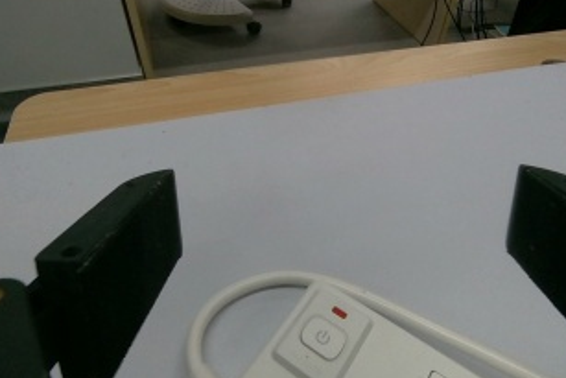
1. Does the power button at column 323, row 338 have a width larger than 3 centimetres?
nope
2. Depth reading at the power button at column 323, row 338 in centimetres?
about 16.8 centimetres
